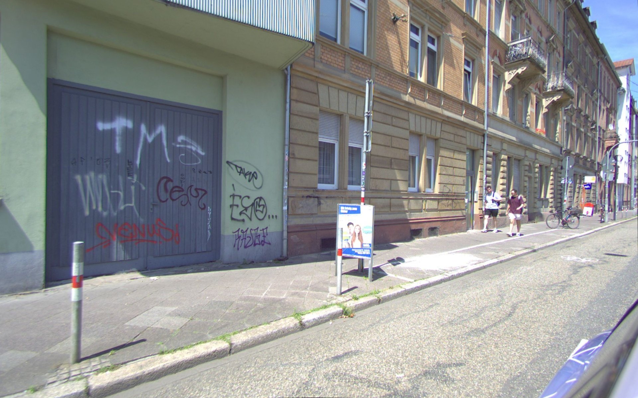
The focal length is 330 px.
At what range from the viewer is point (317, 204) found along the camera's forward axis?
788 centimetres

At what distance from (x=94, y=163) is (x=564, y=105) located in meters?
27.7

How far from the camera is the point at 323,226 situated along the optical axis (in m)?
7.92

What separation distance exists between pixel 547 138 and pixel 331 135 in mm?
18195

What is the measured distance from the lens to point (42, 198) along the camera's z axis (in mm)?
4536

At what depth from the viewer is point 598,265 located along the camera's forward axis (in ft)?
24.1

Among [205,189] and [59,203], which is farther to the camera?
[205,189]

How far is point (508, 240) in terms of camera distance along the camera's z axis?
36.2 feet

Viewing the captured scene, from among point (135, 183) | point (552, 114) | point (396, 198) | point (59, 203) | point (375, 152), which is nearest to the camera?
point (59, 203)

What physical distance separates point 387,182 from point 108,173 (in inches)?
275

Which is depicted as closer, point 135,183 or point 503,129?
point 135,183

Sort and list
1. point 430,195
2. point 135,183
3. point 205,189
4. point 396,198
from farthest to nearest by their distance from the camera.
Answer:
point 430,195 > point 396,198 > point 205,189 > point 135,183

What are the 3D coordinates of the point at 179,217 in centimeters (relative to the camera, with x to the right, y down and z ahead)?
(-243, 39, 595)

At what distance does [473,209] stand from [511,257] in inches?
216

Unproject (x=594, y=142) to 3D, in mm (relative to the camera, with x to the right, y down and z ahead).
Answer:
(25895, -4720, 30470)

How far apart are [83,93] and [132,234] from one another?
7.26 feet

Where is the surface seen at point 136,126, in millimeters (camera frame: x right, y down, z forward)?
(-2943, -1090, 5436)

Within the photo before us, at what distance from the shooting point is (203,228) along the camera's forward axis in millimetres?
6224

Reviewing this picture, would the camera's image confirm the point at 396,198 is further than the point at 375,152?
Yes

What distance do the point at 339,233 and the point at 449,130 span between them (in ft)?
27.3

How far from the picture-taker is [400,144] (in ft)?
33.1

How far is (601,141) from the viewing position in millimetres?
32749

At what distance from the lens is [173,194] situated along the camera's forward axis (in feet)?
19.3
